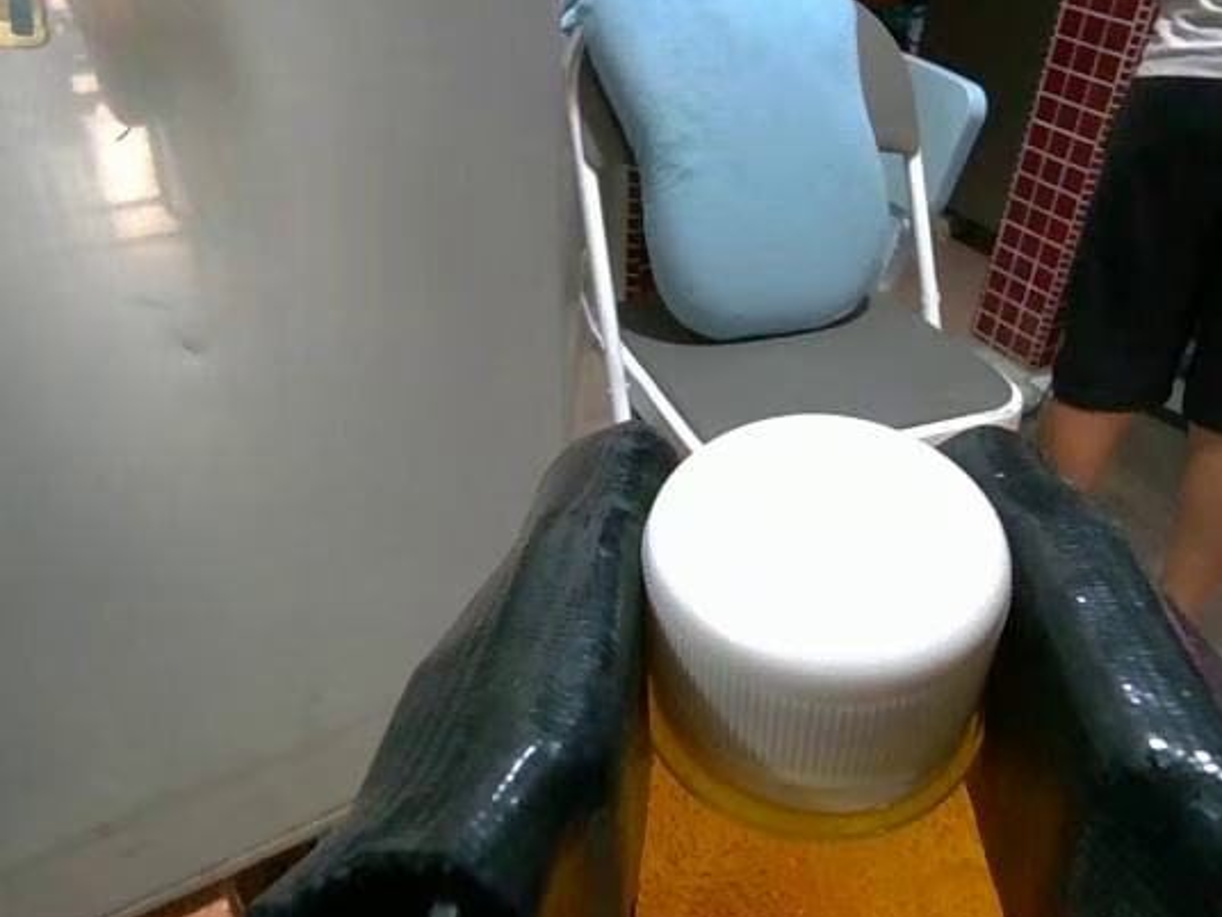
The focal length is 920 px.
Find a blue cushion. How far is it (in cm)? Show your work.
Location: (712, 7)
Opposite edges: (633, 147), (858, 72)
Size in pixels = √((858 - 633)² + (147 - 72)²) = 237 px
Physical size ≈ 25.8 cm
Depth = focal length · physical size / size in pixels = 920 · 25.8 / 237 = 100.2 cm
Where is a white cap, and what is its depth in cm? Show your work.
Location: (828, 562)
Opposite edges: (827, 416), (827, 813)
Size in pixels = 813 - 416 = 397 px
Physical size ≈ 3.2 cm
Depth = focal length · physical size / size in pixels = 920 · 3.2 / 397 = 7.4 cm
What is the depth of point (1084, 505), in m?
0.08
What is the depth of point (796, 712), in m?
0.06
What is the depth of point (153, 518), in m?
0.49
